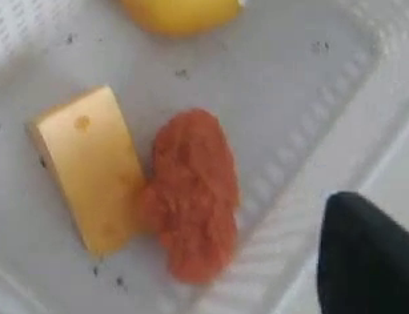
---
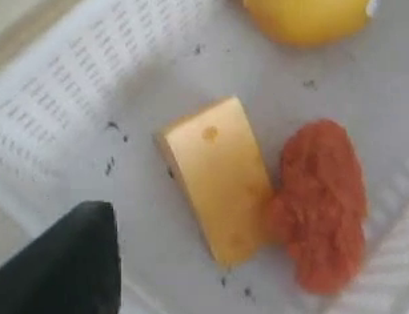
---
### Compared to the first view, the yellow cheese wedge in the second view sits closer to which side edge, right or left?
Right.

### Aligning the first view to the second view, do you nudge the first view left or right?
Right.

